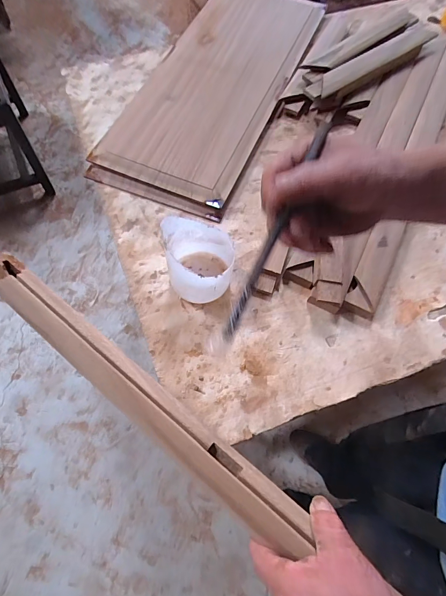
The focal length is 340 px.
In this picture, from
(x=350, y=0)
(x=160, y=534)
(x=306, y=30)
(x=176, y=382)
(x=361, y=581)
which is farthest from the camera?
(x=350, y=0)

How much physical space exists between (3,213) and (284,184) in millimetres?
1552

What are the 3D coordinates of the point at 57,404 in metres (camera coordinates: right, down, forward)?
(-0.584, 0.375, 1.135)

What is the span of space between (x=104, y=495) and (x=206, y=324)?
85.1cm

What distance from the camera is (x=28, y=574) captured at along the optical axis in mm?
919

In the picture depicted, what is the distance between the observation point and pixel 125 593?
3.030 feet

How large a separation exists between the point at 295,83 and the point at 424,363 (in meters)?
0.573

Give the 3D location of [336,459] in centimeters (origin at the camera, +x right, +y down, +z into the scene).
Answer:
(34.5, 50.1, 104.7)

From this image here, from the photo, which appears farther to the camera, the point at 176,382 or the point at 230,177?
the point at 230,177

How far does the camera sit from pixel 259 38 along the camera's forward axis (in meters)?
0.850

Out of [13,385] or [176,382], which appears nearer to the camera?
[176,382]

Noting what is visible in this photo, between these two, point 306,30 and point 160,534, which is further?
point 160,534

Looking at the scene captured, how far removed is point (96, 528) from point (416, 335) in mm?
1042

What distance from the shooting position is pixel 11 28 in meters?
1.822

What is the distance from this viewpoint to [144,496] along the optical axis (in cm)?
104.3

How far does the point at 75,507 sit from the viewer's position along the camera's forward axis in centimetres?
99.7

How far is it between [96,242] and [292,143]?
3.152 feet

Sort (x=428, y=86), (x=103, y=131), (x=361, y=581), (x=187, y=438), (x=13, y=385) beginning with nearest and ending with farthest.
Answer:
(x=361, y=581) → (x=187, y=438) → (x=103, y=131) → (x=428, y=86) → (x=13, y=385)

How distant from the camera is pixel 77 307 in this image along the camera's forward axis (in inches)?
50.18

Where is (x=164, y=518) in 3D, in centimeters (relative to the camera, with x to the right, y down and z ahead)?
(-18.7, 69.0, 101.3)

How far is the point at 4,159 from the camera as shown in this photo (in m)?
1.575

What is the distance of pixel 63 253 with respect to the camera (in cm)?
137.0

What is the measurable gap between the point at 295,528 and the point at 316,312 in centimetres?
31.6
